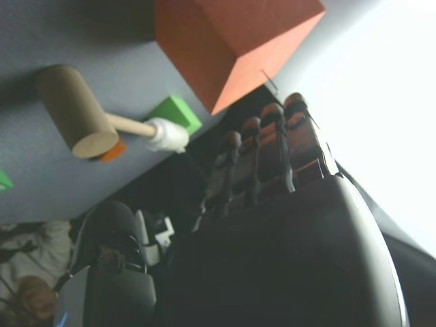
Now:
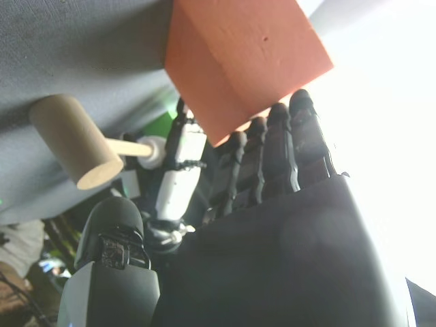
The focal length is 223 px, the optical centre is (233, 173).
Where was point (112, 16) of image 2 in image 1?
out of view
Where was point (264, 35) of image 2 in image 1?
out of view
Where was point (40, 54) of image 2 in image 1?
[26, 14]
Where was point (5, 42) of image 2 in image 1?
out of view
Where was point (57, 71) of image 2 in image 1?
[46, 35]
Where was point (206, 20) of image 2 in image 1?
out of view
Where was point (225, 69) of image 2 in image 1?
[207, 13]
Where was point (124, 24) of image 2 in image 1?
out of view
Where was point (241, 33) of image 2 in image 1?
out of view
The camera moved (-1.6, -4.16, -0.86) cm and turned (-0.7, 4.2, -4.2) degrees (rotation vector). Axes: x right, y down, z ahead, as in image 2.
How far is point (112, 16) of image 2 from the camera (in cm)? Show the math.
Match in image 1: out of view, so can't triangulate
Depth: about 14.7 cm
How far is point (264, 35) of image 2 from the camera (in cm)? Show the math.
Match in image 1: out of view, so can't triangulate
Depth: about 18.2 cm
